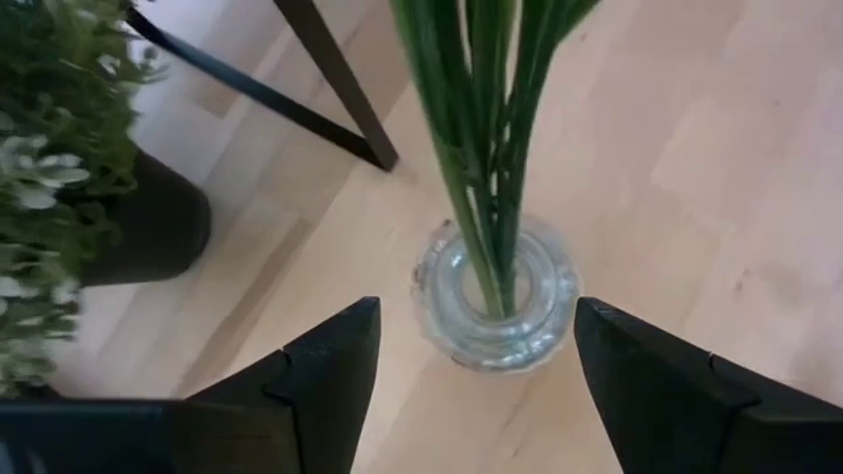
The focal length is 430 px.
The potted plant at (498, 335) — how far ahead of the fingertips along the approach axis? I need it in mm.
10 millimeters
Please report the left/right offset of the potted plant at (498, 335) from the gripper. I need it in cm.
1.1 centimeters right
